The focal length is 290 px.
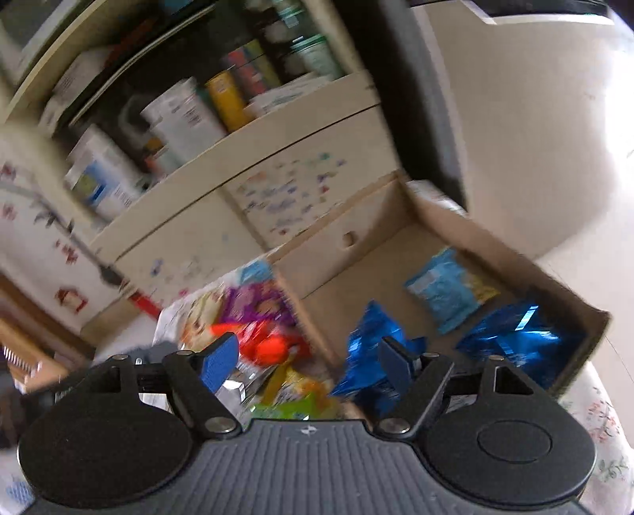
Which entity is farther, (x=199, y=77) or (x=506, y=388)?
(x=199, y=77)

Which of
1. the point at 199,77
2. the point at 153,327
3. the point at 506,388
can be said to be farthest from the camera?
the point at 153,327

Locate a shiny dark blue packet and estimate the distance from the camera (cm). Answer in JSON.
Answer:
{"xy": [368, 336], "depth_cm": 22.6}

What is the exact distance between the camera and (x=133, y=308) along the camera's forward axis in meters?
1.18

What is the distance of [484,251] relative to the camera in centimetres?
27.0

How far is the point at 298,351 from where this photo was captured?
11.76 inches

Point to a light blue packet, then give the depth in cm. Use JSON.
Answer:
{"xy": [443, 293], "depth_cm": 27.3}

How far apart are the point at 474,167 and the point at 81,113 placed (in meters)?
0.65

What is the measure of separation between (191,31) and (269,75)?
6.22 inches

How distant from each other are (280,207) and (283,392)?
0.29 meters

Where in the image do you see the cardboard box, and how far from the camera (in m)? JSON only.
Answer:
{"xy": [368, 242], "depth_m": 0.375}

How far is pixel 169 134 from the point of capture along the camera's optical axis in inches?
14.02

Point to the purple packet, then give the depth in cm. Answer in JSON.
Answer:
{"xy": [254, 305], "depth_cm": 39.1}

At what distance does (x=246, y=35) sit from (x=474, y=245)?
1.463 ft

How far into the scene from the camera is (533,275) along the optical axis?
0.21m

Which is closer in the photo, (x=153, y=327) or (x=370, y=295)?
(x=370, y=295)

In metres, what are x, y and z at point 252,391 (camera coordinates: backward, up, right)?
(-0.306, -0.135, -0.063)

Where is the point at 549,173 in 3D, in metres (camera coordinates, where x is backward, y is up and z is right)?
(-0.387, 0.179, 0.447)

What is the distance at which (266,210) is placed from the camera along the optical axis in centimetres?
47.1

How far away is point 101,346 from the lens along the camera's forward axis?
3.924 ft

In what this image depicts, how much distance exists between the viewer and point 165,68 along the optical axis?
14.26 inches

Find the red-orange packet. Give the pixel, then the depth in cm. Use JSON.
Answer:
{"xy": [269, 348], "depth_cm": 27.8}
